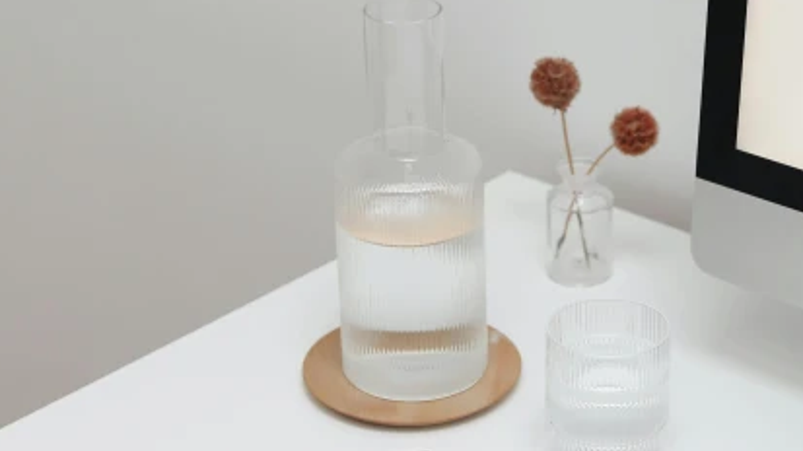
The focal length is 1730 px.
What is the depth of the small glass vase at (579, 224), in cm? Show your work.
Edge pixels: (578, 162), (578, 286)
Real span ~ 8.0 cm
Span in pixels = 286 - 162 = 124 px
Distance = focal length * real span / span in pixels = 1730 * 8.0 / 124 = 111.6 cm
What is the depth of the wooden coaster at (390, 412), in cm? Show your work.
Edge pixels: (301, 375), (521, 374)
Real span ~ 12.3 cm
Span in pixels = sqrt((521 - 301)**2 + (375 - 374)**2) = 220 px
Distance = focal length * real span / span in pixels = 1730 * 12.3 / 220 = 96.7 cm
